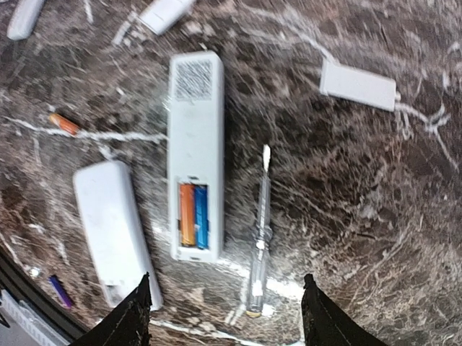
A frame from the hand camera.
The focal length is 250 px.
Trimming one side off the image so that the purple battery near (58,287) stays in, which side goes, the right or left?
a. right
b. left
Answer: a
To centre the purple battery near (58,287), which direction would be productive to pan, left or right?
a. right
b. left
Answer: b
